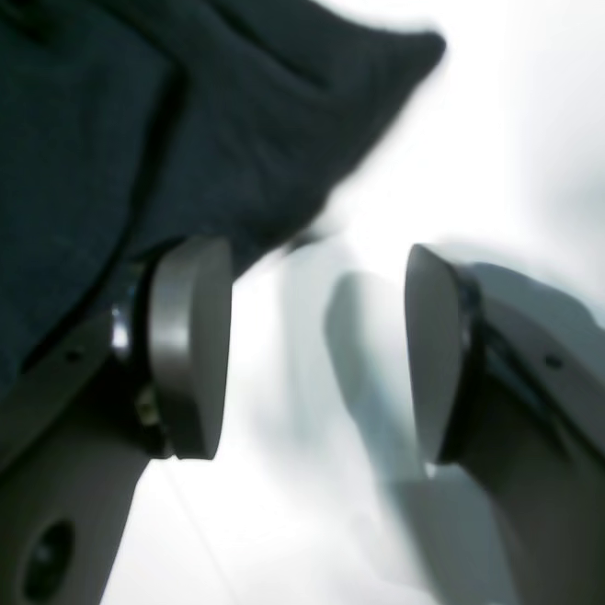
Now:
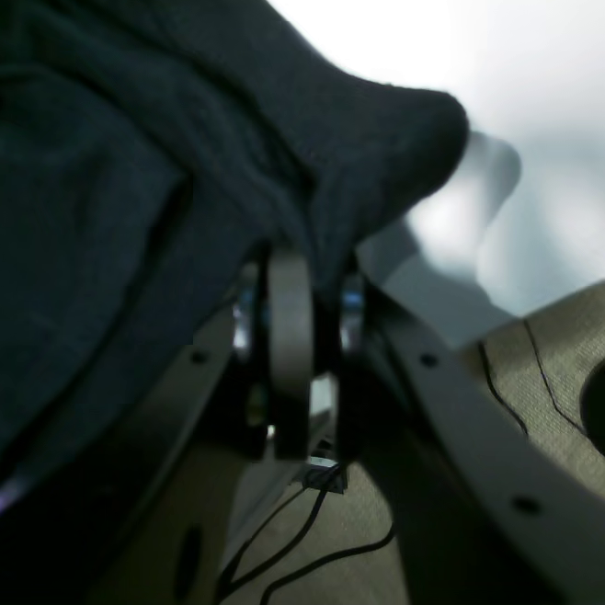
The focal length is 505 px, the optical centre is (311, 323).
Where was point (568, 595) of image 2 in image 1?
on the gripper
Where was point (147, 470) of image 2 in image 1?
on the gripper
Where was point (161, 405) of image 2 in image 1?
on the gripper
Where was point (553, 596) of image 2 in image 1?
on the gripper
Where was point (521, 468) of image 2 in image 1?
on the gripper
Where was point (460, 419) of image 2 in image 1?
on the gripper
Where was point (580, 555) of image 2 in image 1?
on the gripper
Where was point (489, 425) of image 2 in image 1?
on the gripper
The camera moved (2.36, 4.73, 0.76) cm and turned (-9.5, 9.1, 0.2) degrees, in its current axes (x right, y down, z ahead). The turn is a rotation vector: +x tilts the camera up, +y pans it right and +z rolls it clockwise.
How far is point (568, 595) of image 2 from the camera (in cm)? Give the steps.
In image 1: it moves with the camera, so can't triangulate
Estimated depth ≈ 4.5 cm
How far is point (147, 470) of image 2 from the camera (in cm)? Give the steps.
In image 1: it moves with the camera, so can't triangulate
Estimated depth ≈ 6.2 cm
